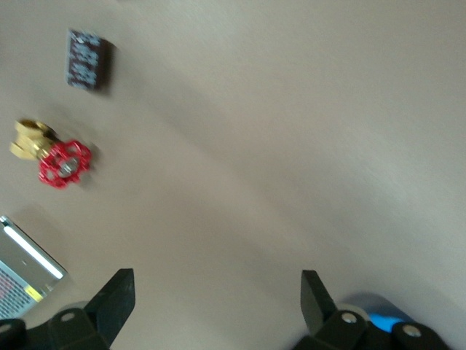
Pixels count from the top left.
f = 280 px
- Does the red valve measure wider than 0.1m across? (Y/N)
= N
- What's the depth of the red valve in this frame? In m, please. Leave out the unit.
= 0.261
